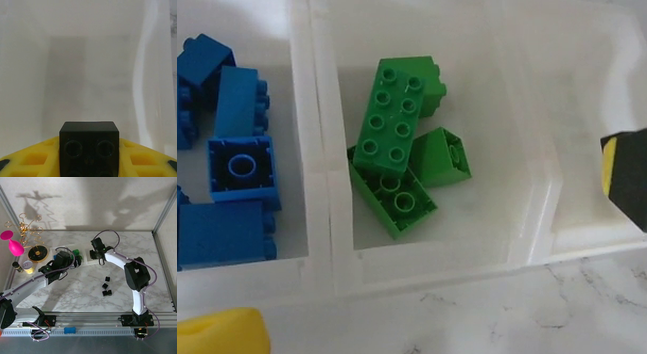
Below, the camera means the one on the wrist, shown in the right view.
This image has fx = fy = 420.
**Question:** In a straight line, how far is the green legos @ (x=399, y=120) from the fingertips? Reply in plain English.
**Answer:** Around 18.4cm to the green legos @ (x=399, y=120).

